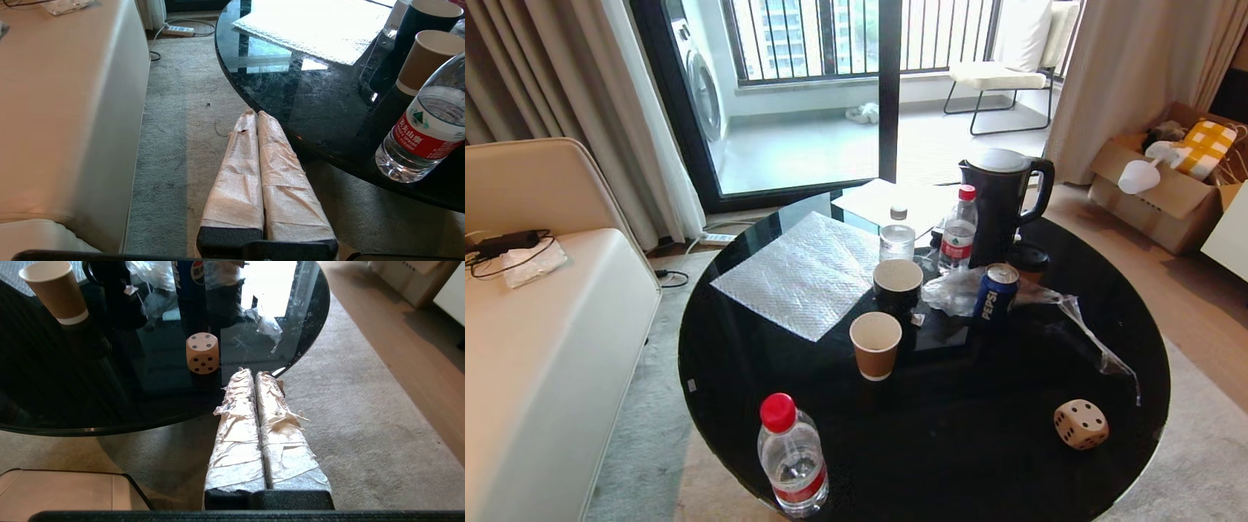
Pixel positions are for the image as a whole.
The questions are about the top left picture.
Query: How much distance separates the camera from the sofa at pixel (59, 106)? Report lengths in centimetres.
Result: 45.1 centimetres
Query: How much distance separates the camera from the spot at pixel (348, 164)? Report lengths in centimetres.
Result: 37.2 centimetres
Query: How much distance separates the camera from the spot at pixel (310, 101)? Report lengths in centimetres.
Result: 45.9 centimetres
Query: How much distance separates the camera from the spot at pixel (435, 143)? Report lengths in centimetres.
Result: 27.9 centimetres
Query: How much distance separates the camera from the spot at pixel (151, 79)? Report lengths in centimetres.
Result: 121.5 centimetres
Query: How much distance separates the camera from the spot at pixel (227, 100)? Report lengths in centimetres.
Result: 111.9 centimetres
